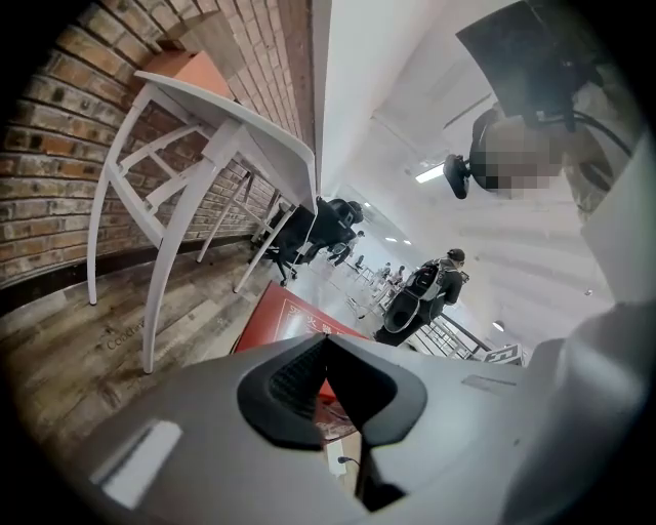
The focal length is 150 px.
| more distant of the spot at (323, 166) / the spot at (465, 249) | The spot at (465, 249) |
| the spot at (275, 276) depth from viewpoint | 1.62 metres |
| measured depth of the spot at (428, 154) | 2.15 metres |
| the spot at (403, 220) observed depth | 4.06 metres |
